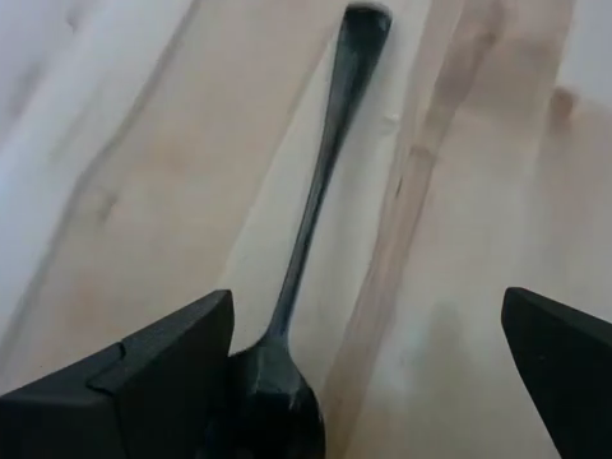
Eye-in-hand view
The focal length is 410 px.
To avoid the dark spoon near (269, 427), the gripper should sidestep right.
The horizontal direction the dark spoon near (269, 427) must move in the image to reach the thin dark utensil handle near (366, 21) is right.
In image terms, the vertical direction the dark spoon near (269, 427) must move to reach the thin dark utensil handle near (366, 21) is up.
